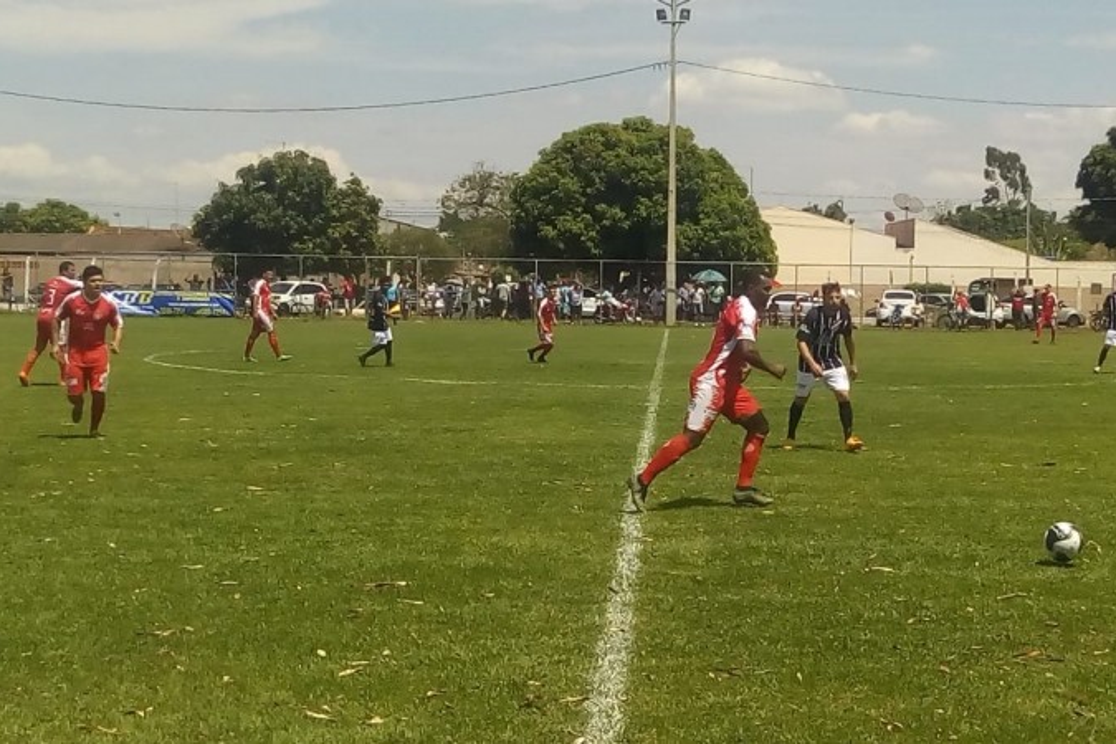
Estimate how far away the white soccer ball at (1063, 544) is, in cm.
902.3
